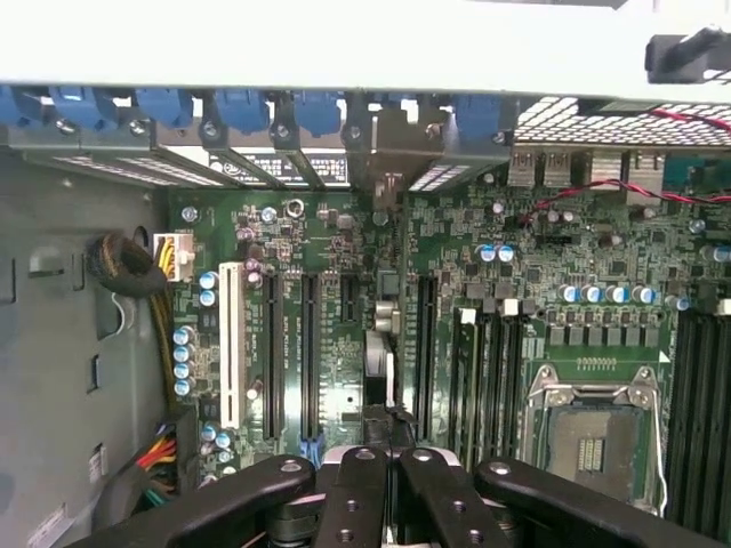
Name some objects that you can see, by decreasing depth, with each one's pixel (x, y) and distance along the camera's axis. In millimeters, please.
black expansion slot: [698, 458], 250 mm
black memory slot: [680, 435], 249 mm
black memory slot: [722, 410], 248 mm
black memory slot: [493, 379], 244 mm
black memory slot: [512, 370], 244 mm
black memory slot: [706, 351], 244 mm
green motherboard: [545, 337], 244 mm
black expansion slot: [273, 371], 241 mm
black expansion slot: [311, 290], 236 mm
black memory slot: [427, 285], 235 mm
blue capacitor: [207, 281], 232 mm
blue capacitor: [488, 252], 232 mm
white expansion slot: [232, 325], 230 mm
blue capacitor: [505, 254], 230 mm
blue plastic latch: [316, 112], 116 mm
blue plastic latch: [173, 109], 115 mm
blue plastic latch: [476, 117], 114 mm
blue plastic latch: [246, 111], 114 mm
blue plastic latch: [88, 107], 113 mm

